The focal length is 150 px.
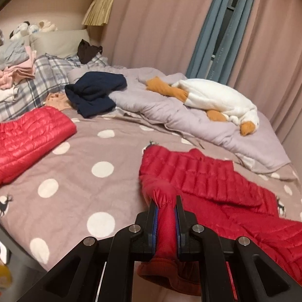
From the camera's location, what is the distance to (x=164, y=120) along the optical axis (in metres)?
0.68

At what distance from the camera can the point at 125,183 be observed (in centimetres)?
42.3

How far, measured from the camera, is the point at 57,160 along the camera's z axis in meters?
0.43

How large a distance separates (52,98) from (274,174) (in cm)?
129.7

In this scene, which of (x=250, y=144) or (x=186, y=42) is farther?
(x=186, y=42)

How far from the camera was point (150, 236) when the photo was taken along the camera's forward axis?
0.243 ft

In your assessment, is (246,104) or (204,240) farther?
(246,104)

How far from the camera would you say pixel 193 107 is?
0.81 meters

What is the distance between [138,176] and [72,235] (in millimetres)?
261

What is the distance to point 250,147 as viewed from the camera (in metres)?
0.63

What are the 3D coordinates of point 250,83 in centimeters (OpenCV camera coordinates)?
(90.5, -66.2, 107.5)

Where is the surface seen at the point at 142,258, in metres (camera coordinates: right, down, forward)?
(-0.006, 0.057, 0.065)

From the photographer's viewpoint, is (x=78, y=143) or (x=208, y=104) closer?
(x=78, y=143)

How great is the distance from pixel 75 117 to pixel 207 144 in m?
0.62

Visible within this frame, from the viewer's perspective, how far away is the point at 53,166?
1.346ft

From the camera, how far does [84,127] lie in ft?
1.94

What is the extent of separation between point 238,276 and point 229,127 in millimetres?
749

